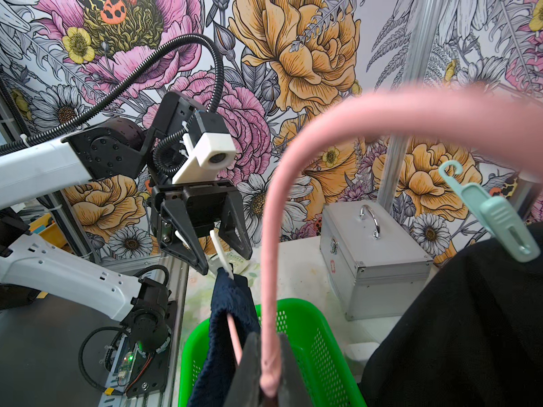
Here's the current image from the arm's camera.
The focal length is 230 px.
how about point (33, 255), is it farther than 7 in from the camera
yep
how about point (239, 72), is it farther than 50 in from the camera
nope
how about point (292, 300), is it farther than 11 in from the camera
yep
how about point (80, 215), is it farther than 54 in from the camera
nope
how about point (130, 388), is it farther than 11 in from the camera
yep
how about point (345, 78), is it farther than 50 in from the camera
nope
